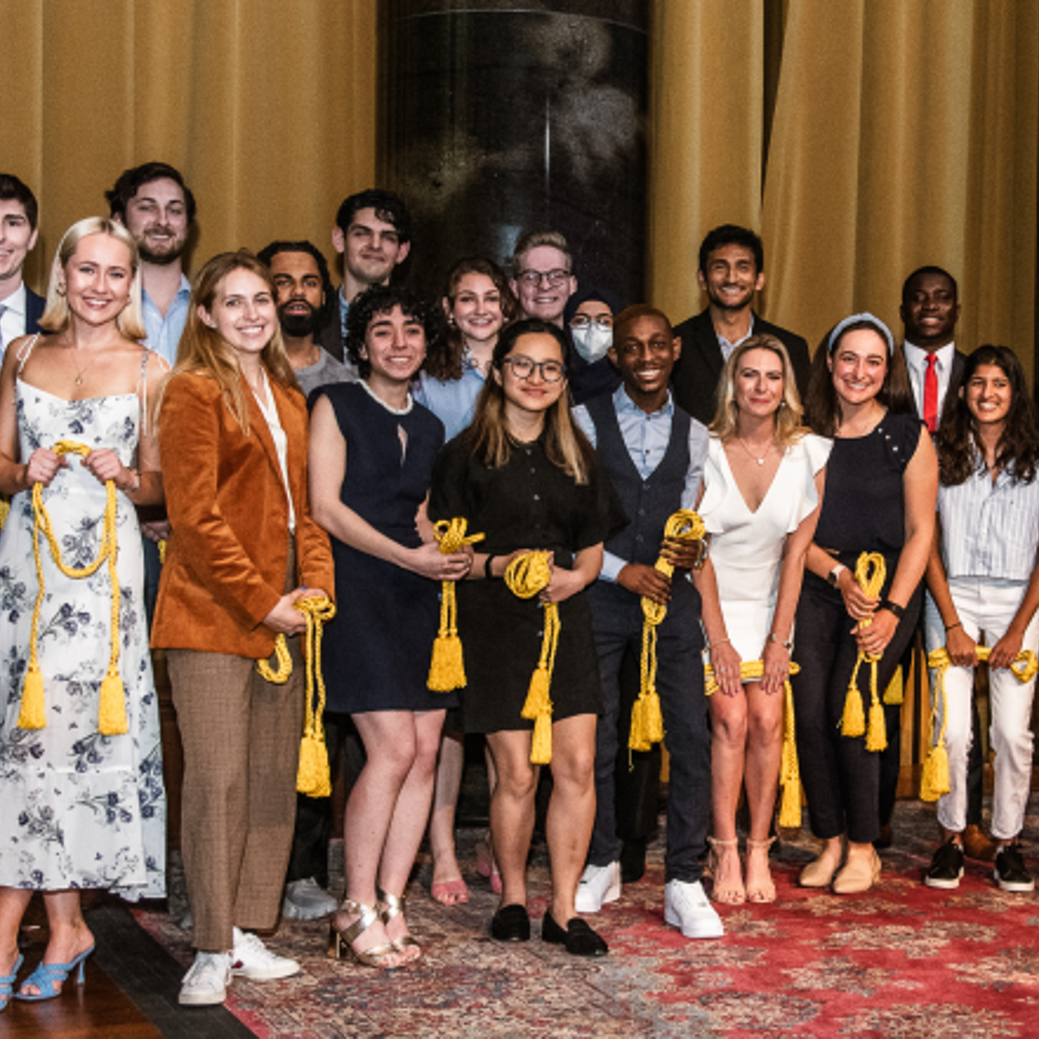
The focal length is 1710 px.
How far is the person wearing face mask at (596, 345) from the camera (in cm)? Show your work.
Endpoints: (591, 285), (591, 400)
Physical size ≈ 33.8 cm
Apparent size = 400 − 285 = 115 px
Distance = focal length × physical size ÷ apparent size = 1710 × 33.8 ÷ 115 = 502.6 cm
